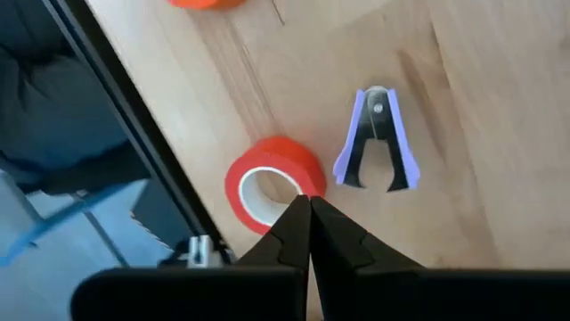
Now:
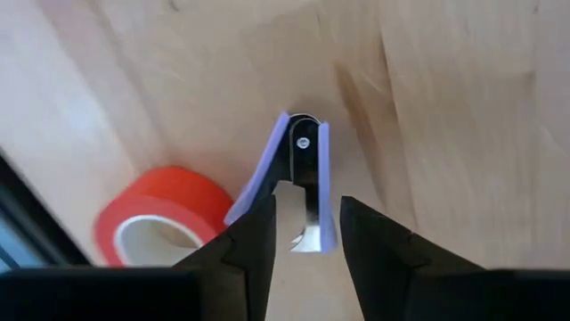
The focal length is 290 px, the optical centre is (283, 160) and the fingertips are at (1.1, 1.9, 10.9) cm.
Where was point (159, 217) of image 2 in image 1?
[270, 168]
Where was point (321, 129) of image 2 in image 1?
[389, 96]
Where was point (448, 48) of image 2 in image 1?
[488, 30]
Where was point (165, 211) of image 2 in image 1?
[274, 163]
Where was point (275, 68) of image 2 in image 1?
[352, 57]
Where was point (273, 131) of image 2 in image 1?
[355, 103]
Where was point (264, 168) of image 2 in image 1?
[354, 131]
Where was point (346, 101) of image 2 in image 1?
[406, 76]
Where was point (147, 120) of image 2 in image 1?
[260, 104]
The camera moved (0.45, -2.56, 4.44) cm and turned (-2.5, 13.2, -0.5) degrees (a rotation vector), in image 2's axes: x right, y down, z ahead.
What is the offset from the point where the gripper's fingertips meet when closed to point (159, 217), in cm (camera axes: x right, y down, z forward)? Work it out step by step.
Match in image 1: (270, 168)
Lens distortion: small
With the camera's turn undone = (270, 168) rotated by (2.5, -13.2, 0.5) degrees = (201, 155)
Shift in y = 155 - 217 = -62 px
Pixels from centre = 155 - 160 = -5 px
Depth = (focal length * move down - pixels from centre * move ahead) / shift = (290 * (-2.56) - (-5) * 4.44) / (-62) = (-742.4 - (-22.2)) / (-62) = -720.2 / (-62) = 11.6 cm
Right of the camera = (x - centre x) * depth / focal length = (159 - 283) * 11.6 / 290 = -5.0 cm
Down from the camera = (y - centre y) * depth / focal length = (217 - 160) * 11.6 / 290 = 2.3 cm
From the fingertips = (right, down, depth) - fingertips = (-5.0, 2.3, 11.6) - (1.1, 1.9, 10.9) = (-6.1, 0.4, 0.7) cm
Is that point where the fingertips would close? no
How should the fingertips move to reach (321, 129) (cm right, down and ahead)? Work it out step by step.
Match in image 1: (389, 96)
Lens distortion: small
With the camera's turn undone = (389, 96) rotated by (2.5, -13.2, 0.5) degrees = (319, 87)
Shift in y = 87 - 129 = -42 px
Pixels from centre = 87 - 160 = -73 px
Depth = (focal length * move down - pixels from centre * move ahead) / shift = (290 * (-2.56) - (-73) * 4.44) / (-42) = (-742.4 - (-324.12)) / (-42) = -418.28 / (-42) = 10.0 cm
Right of the camera = (x - centre x) * depth / focal length = (321 - 283) * 10.0 / 290 = 1.3 cm
Down from the camera = (y - centre y) * depth / focal length = (129 - 160) * 10.0 / 290 = -1.1 cm
From the fingertips = (right, down, depth) - fingertips = (1.3, -1.1, 10.0) - (1.1, 1.9, 10.9) = (0.2, -3.0, -0.9) cm
Is that point where the fingertips would close? no
